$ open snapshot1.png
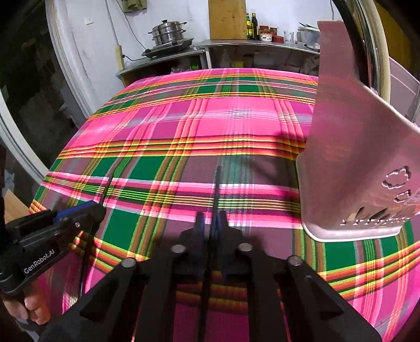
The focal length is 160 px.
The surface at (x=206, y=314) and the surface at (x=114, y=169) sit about 19.1 cm from each other.
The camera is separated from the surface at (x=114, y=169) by 18.5 cm.
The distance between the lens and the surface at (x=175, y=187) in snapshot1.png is 15.3 cm.
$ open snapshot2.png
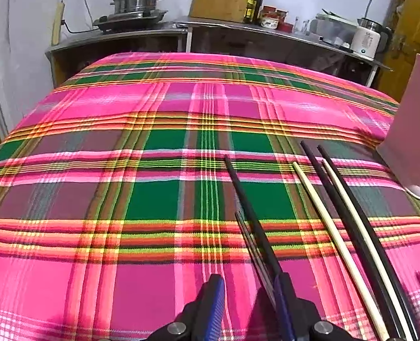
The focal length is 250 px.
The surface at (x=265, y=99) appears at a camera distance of 31.2 cm.
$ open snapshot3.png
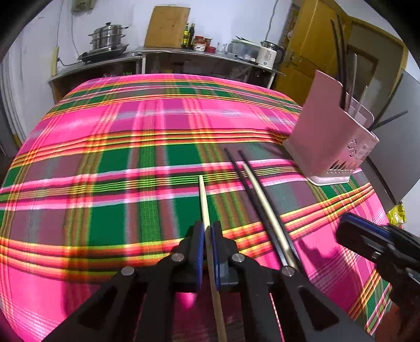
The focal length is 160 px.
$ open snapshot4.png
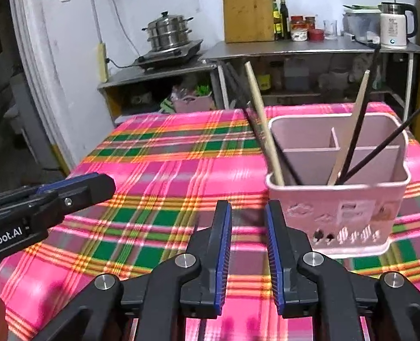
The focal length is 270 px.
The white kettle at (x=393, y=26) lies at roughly 87.9 cm from the camera.
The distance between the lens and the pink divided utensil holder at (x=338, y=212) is 23.9 cm.
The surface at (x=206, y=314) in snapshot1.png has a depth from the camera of 8.2 cm.
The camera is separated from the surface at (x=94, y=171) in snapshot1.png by 19.3 cm.
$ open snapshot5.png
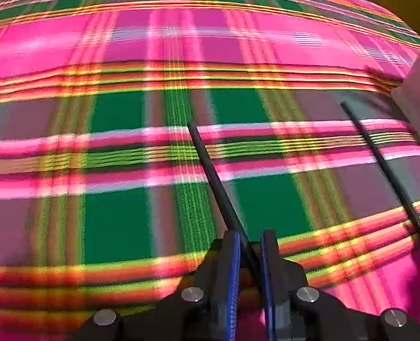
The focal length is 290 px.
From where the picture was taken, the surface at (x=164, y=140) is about 15.9 cm away.
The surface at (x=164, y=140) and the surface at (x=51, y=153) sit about 6.6 cm from each other.
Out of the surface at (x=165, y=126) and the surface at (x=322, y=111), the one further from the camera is the surface at (x=322, y=111).
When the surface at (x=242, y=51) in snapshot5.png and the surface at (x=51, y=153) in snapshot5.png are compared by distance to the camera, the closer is the surface at (x=51, y=153) in snapshot5.png.
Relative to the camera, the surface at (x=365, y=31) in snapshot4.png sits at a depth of 112.0 cm.
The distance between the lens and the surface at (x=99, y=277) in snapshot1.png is 10.3 cm.
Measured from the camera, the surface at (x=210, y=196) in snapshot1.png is 14.0 cm away.
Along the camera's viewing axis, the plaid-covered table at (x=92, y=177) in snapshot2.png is 17.9 cm out.
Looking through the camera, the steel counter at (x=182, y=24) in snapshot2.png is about 101.4 cm away.
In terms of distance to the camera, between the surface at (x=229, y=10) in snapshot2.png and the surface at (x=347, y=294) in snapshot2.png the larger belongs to the surface at (x=229, y=10) in snapshot2.png.
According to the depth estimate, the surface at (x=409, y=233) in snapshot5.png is 14.0 cm from the camera.
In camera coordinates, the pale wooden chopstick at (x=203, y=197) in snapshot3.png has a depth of 14.4 cm.
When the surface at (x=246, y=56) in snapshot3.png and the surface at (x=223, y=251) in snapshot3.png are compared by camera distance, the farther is the surface at (x=246, y=56) in snapshot3.png.
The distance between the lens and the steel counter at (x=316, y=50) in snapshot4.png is 106.8 cm.
